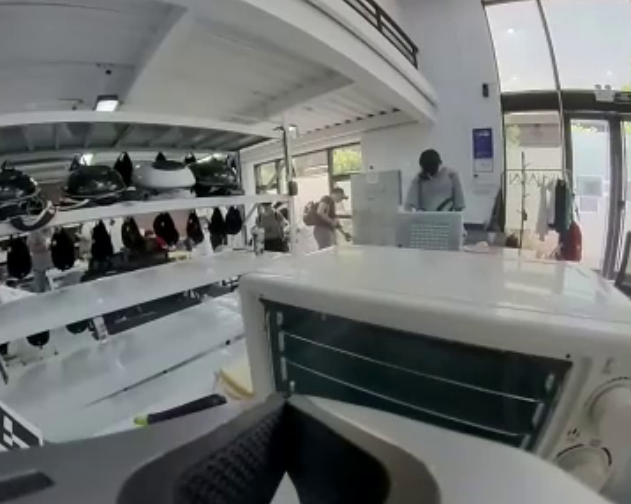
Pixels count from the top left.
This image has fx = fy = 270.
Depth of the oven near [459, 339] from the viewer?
0.19 m.

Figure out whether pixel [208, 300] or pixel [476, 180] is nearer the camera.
Pixel [208, 300].

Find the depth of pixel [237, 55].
2.31 m.

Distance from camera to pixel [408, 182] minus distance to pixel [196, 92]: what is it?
1.58 m.

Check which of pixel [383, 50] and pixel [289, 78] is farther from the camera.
Pixel [289, 78].

